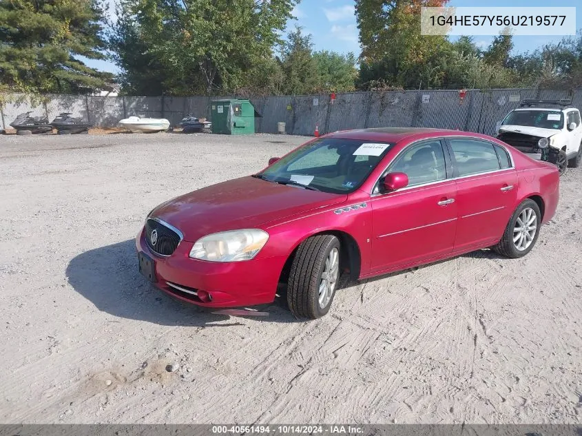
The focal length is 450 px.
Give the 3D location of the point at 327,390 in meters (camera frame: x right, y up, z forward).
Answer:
(0.23, -1.10, 2.88)

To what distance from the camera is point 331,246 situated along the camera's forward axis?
3660mm

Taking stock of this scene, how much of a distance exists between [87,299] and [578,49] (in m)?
36.7

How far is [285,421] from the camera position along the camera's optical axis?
261 cm

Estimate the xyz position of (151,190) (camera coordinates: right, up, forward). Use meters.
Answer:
(-2.66, 0.53, 8.67)

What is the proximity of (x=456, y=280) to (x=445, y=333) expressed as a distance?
118 centimetres

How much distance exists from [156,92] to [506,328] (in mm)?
40327

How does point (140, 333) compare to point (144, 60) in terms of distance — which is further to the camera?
point (144, 60)

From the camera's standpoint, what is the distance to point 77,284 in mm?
4344

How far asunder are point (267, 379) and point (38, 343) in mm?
1731

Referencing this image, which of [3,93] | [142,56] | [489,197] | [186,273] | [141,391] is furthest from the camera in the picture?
[142,56]

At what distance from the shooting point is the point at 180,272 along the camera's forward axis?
11.2 feet

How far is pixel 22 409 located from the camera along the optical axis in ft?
8.70

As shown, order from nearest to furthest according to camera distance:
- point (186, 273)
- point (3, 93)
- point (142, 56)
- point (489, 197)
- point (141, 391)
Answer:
1. point (141, 391)
2. point (186, 273)
3. point (489, 197)
4. point (3, 93)
5. point (142, 56)

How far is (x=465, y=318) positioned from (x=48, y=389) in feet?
10.4

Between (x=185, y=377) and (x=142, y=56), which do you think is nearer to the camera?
(x=185, y=377)

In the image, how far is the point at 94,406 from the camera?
2.70m

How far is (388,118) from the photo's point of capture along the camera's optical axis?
77.9 ft

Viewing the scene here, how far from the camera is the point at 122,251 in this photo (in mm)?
5273

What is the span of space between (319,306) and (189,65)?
32.2 m

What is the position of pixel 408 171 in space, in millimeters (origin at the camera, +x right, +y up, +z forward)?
(1118, 445, 4309)

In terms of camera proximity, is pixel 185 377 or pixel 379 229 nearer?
pixel 185 377

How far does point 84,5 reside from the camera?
32.5 m
